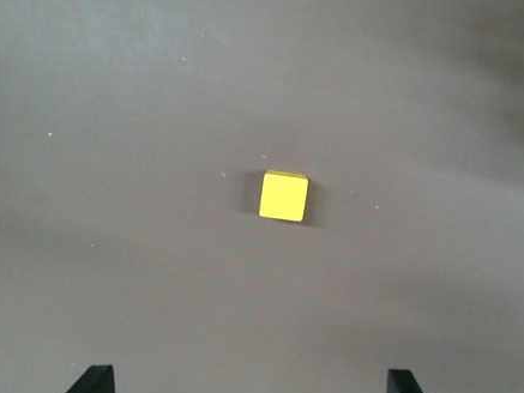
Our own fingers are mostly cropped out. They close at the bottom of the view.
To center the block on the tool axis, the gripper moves 0.5 inches to the right and 1.6 inches up.
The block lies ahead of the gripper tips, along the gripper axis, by 14.3 inches.
